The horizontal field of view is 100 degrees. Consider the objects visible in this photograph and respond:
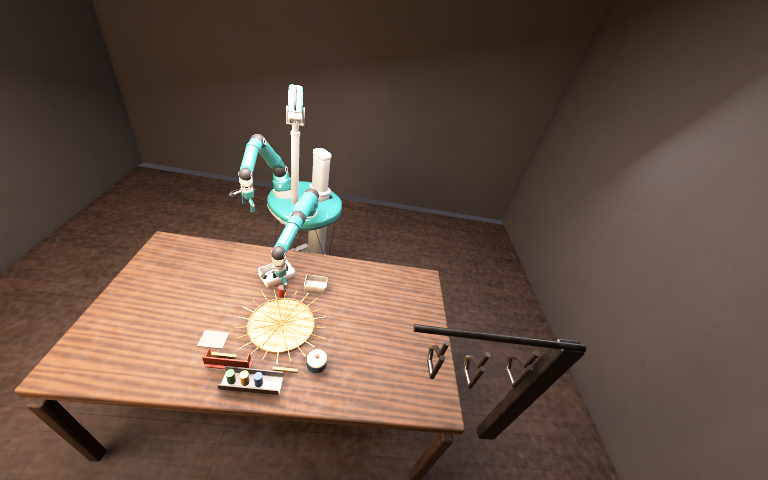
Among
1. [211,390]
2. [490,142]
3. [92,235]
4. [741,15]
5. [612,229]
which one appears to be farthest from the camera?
[490,142]

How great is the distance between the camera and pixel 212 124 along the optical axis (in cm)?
362.6

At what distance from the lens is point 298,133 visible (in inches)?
80.05

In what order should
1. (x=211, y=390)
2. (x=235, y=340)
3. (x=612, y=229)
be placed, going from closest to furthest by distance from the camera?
(x=211, y=390) → (x=235, y=340) → (x=612, y=229)

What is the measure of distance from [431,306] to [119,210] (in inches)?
127.67

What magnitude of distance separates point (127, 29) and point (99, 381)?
3.314m

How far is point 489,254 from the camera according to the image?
379.0cm

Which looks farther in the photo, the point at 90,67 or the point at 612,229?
the point at 90,67

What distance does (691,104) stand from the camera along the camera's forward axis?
6.753 ft

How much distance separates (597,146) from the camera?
282.6cm

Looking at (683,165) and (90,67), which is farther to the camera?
(90,67)

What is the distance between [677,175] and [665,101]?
22.47 inches

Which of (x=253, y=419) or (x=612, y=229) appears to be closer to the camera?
(x=253, y=419)

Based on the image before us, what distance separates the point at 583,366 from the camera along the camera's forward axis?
8.585 ft

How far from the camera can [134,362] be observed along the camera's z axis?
146.3 centimetres

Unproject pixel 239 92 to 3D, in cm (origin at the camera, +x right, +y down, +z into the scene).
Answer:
(-151.8, -155.0, 340.8)

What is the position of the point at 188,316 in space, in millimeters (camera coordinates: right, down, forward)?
(-1015, 397, 1683)

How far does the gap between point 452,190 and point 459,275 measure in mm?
1237

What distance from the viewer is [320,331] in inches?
69.22

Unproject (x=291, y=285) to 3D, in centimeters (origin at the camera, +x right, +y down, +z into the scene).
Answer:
(-56.0, 27.5, 196.2)

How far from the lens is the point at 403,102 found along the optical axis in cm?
345.5

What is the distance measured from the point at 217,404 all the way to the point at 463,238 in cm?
313.5

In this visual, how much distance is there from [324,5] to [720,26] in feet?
9.400
